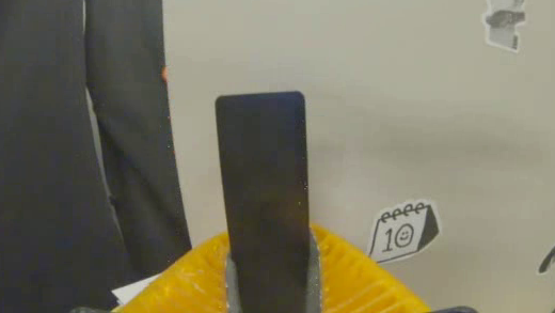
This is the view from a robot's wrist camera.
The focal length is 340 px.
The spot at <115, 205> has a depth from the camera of 105.5 cm.
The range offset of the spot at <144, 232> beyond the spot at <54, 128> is 20.1 cm.
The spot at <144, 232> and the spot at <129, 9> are 81.1 cm apart.
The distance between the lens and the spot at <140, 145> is 96.2 cm.
